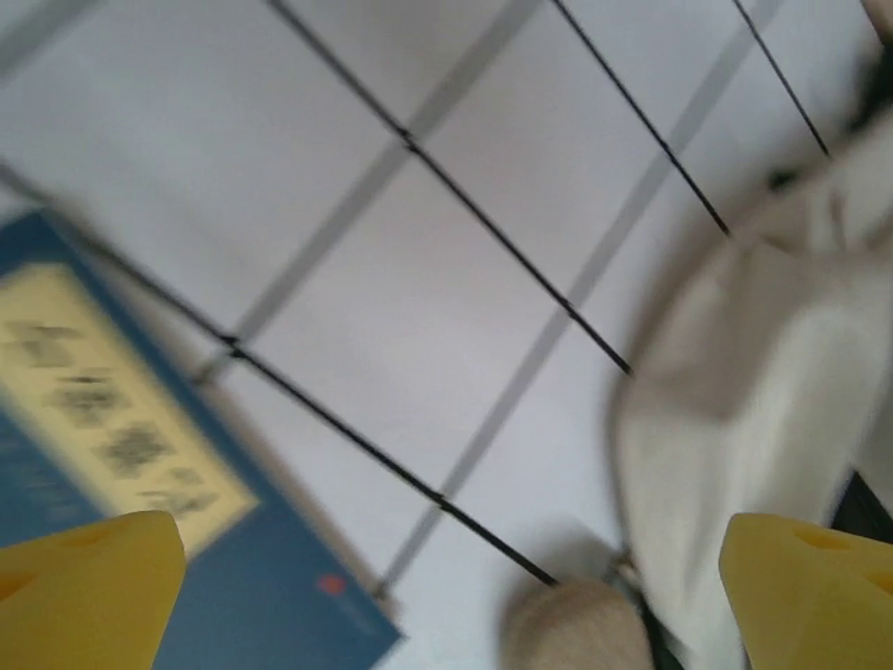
- sideways move to the pale yellow label near x=88, y=398: left by 4 inches
- depth to the pale yellow label near x=88, y=398: 6 inches
